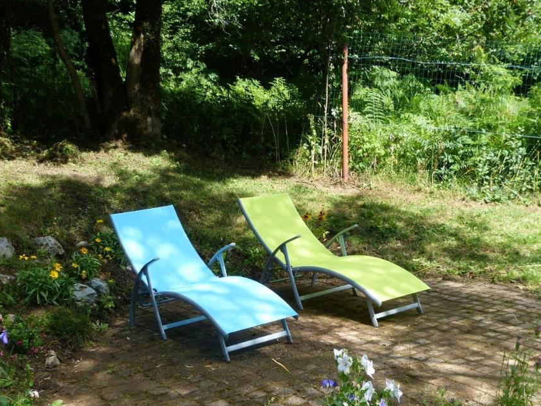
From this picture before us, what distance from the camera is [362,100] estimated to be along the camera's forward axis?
10.5 metres

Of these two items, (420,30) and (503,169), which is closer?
(503,169)

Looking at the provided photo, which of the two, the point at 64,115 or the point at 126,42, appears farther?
the point at 126,42

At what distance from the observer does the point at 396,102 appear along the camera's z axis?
1092cm

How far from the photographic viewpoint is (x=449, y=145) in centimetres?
942

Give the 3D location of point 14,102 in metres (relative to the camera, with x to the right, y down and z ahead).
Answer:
(-3.55, -1.39, 9.27)

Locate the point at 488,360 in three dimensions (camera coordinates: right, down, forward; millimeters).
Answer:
(1456, 1049, 4199)

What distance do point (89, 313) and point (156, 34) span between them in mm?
5305

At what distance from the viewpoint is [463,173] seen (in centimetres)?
935

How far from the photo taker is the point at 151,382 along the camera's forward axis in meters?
4.04

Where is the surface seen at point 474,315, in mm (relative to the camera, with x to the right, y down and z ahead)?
(1672, 919, 5189)

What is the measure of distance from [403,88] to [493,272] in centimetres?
522

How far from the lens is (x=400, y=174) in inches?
375

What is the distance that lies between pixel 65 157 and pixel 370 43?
498cm

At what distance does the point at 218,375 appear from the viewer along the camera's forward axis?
4.13m

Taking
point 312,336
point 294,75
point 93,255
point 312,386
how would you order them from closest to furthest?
point 312,386 → point 312,336 → point 93,255 → point 294,75

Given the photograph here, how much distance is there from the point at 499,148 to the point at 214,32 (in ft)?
22.1

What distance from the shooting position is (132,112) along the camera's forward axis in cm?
937

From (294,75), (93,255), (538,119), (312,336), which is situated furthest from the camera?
(294,75)

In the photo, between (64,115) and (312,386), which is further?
(64,115)

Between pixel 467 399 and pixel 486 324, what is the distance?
1457 mm

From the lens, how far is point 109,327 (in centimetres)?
516

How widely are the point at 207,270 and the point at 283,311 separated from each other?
3.65 feet
